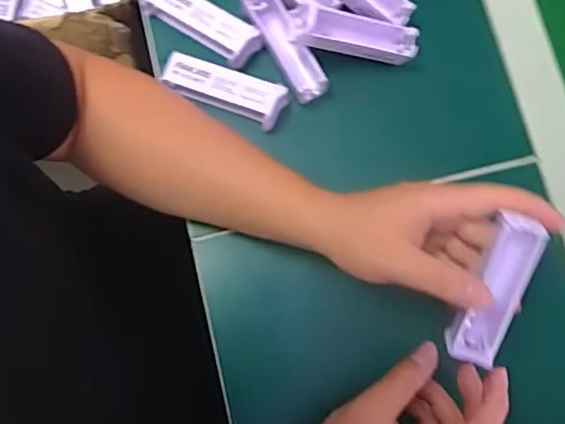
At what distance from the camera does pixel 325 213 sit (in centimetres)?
41.9

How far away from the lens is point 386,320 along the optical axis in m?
0.50

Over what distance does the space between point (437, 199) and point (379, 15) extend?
18.4cm

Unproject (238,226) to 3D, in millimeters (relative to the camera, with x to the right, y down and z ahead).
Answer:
(-34, 12, 458)

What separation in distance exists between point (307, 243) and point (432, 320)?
0.447 ft

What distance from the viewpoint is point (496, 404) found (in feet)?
1.26

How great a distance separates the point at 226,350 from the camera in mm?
512

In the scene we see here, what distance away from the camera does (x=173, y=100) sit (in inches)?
17.86

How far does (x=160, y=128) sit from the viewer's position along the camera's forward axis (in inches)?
17.49

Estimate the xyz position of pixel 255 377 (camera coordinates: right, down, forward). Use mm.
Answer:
(-23, 139, 498)

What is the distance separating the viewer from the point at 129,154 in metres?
0.45

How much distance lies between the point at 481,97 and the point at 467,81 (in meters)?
0.02

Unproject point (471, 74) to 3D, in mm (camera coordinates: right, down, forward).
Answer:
(164, -119, 517)

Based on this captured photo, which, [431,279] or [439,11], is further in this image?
[439,11]

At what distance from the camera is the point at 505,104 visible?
1.674ft

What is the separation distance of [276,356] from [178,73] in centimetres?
25.5

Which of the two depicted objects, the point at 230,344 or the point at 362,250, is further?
the point at 230,344

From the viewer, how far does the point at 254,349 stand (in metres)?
0.51

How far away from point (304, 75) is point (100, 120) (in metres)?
0.17

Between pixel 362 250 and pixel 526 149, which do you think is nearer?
pixel 362 250

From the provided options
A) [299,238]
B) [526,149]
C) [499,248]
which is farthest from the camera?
[526,149]

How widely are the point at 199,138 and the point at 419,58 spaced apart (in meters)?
0.21

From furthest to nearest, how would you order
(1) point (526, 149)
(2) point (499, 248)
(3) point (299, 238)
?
(1) point (526, 149)
(3) point (299, 238)
(2) point (499, 248)
